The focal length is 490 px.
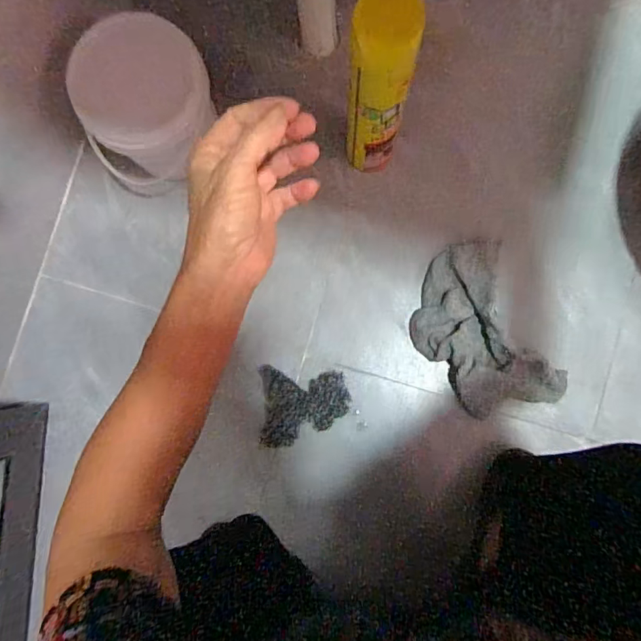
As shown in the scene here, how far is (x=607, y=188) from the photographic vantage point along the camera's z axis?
26.04 inches

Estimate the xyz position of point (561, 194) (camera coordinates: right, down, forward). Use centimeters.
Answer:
(32.3, -16.9, 65.8)

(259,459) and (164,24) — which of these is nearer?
(164,24)

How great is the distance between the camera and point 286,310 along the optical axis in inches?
26.77

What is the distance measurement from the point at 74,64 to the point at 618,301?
72.2cm

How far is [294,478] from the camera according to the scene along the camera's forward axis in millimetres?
671

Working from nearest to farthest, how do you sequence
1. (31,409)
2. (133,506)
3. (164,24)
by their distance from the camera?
1. (133,506)
2. (164,24)
3. (31,409)

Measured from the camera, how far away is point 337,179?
2.261 ft

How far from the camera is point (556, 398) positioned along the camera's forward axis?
2.117 feet

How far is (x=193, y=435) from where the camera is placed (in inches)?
13.05

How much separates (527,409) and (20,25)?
30.15 inches

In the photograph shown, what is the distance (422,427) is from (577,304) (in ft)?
0.870

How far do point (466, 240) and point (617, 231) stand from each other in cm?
20.3

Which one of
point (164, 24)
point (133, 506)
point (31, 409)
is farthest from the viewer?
point (31, 409)

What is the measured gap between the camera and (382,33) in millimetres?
433

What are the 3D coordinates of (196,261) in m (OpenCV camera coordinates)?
(-0.072, -0.034, 0.285)

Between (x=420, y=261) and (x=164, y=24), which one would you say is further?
(x=420, y=261)

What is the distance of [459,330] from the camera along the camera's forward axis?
638 millimetres

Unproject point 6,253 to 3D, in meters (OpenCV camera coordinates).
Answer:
(-0.415, -0.089, 0.649)

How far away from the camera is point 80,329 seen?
0.712m

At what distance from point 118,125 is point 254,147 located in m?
0.365

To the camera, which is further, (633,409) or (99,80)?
(633,409)

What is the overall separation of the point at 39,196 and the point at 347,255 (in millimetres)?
423
